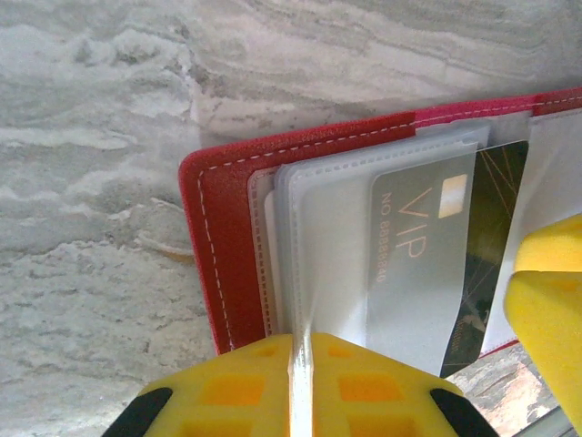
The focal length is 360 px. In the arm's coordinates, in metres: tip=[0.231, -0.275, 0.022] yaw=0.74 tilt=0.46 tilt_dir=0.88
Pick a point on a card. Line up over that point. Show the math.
Card: pixel (491, 228)
Spot straight below the gripper: (284, 329)
Gap right in the image ≈ 0.065 m
Gap up in the image ≈ 0.023 m
Image right, in the arm's axes = (cos(yaw), sin(yaw)) = (cos(0.74), sin(0.74)) = (0.738, 0.674)
Image up, in the arm's axes = (-sin(yaw), cos(yaw)) = (-0.674, 0.738)
Move = gap right × image right + gap up × image up = 0.065 × (0.738, 0.674) + 0.023 × (-0.674, 0.738) = (0.032, 0.061) m
New position = tip + move = (0.231, -0.275) + (0.032, 0.061) = (0.263, -0.214) m
Distance to move = √(0.032² + 0.061²) = 0.069 m
Lined up before moving (within 0.02 m)? 0.069 ≥ 0.02, so no
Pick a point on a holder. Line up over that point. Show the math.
Holder: pixel (226, 247)
Spot straight below the gripper: (284, 329)
Gap right in the image ≈ -0.016 m
Gap up in the image ≈ 0.034 m
Image right, in the arm's axes = (cos(yaw), sin(yaw)) = (cos(0.74), sin(0.74)) = (0.738, 0.674)
Image up, in the arm's axes = (-sin(yaw), cos(yaw)) = (-0.674, 0.738)
Move = gap right × image right + gap up × image up = -0.016 × (0.738, 0.674) + 0.034 × (-0.674, 0.738) = (-0.035, 0.014) m
New position = tip + move = (0.231, -0.275) + (-0.035, 0.014) = (0.196, -0.261) m
Distance to move = √((-0.035)² + 0.014²) = 0.038 m
Lined up before moving (within 0.02 m)? 0.038 ≥ 0.02, so no
